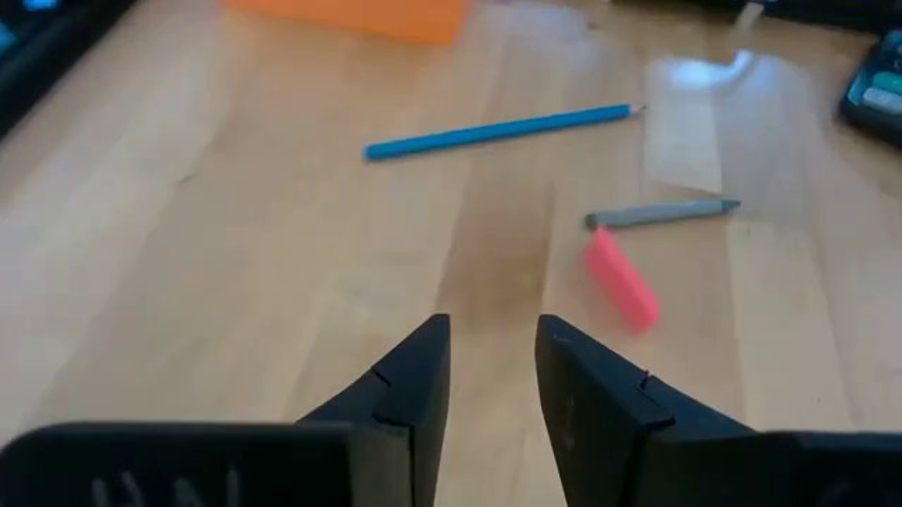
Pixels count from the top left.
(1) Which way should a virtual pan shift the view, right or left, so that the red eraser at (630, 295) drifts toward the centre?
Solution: right
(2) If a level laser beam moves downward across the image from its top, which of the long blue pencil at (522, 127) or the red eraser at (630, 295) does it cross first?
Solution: the long blue pencil
